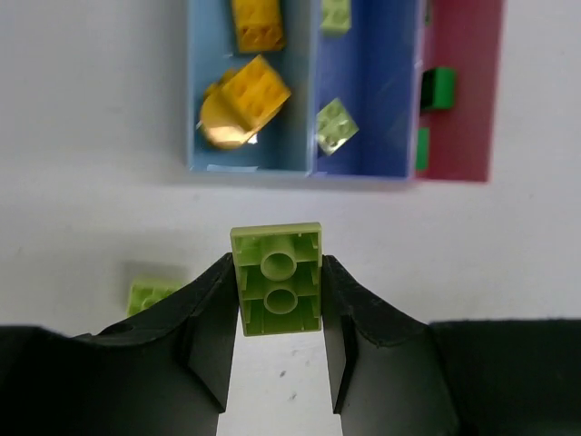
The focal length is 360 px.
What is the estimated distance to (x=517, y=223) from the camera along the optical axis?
0.385m

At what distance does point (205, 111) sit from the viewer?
0.230 m

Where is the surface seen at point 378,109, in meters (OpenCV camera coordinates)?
(0.066, -0.089, 0.277)

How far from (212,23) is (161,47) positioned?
0.135 feet

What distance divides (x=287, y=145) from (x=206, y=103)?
63mm

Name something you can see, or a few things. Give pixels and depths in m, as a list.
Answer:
- lime brick (277, 279): 0.133 m
- pink bin (467, 135): 0.287 m
- periwinkle bin (381, 82): 0.271 m
- light blue bin (204, 54): 0.255 m

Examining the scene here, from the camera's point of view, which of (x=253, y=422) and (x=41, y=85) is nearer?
(x=41, y=85)

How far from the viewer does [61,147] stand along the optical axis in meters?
0.238

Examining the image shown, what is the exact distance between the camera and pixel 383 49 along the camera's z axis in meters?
0.268

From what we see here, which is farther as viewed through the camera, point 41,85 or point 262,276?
point 41,85

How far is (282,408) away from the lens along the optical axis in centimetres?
32.2

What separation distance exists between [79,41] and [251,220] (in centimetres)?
16.9

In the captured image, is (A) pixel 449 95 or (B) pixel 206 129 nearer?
(B) pixel 206 129

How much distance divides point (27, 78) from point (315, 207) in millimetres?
221

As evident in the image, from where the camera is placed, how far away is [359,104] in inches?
11.74

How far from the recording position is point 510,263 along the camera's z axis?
15.33 inches

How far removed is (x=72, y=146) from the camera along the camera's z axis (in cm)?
24.0

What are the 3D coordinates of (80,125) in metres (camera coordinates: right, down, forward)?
(-0.145, -0.066, 0.240)
